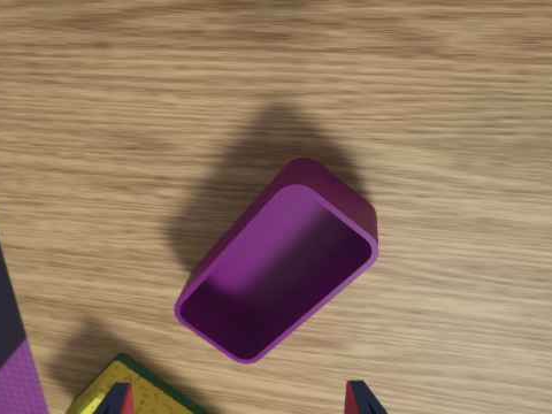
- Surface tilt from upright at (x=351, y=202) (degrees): 0
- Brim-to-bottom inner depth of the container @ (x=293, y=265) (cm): 2.5
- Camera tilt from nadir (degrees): 29
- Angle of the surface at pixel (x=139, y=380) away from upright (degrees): 5
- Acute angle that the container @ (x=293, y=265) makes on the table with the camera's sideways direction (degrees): 52
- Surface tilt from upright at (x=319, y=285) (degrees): 0
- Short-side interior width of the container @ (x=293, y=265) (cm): 4.4
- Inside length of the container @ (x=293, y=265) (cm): 9.1
